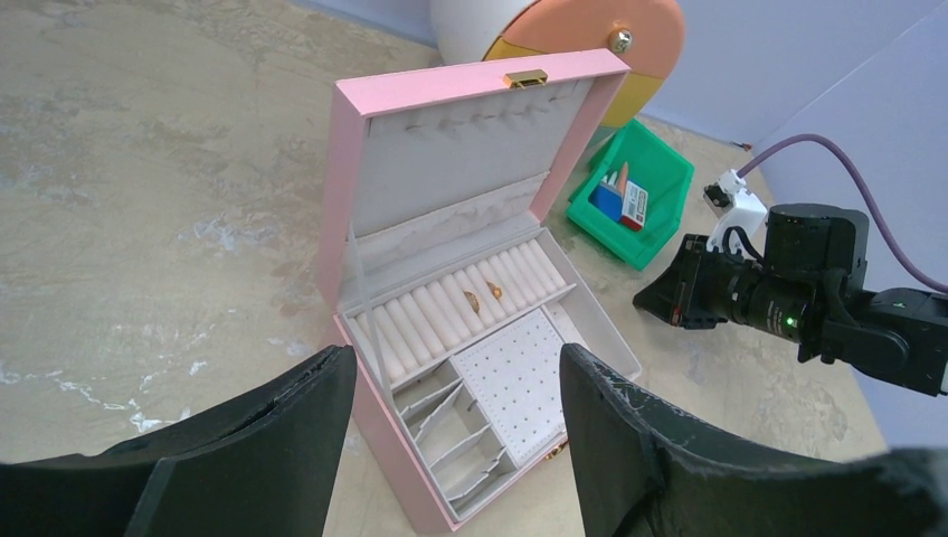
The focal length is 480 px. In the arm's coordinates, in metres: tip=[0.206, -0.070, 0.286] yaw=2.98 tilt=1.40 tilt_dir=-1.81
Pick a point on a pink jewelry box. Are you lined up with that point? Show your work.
Pink jewelry box: at (455, 291)
Going straight down, the gripper lands at: (319, 479)
Offset right in the image ≈ 0.077 m
Offset up in the image ≈ 0.146 m
Image right, in the arm's axes = (cos(yaw), sin(yaw)) = (cos(2.98), sin(2.98)) = (-0.987, 0.161)
Image up, in the arm's axes = (-sin(yaw), cos(yaw)) = (-0.161, -0.987)
Move = offset right × image right + offset up × image up = 0.077 × (-0.987, 0.161) + 0.146 × (-0.161, -0.987) = (-0.100, -0.132) m
Goal = tip + move = (0.206, -0.070) + (-0.100, -0.132) = (0.106, -0.202) m
Length of the move = √((-0.100)² + (-0.132)²) = 0.166 m
Lined up (within 0.02 m)? 0.166 ≥ 0.02, so no
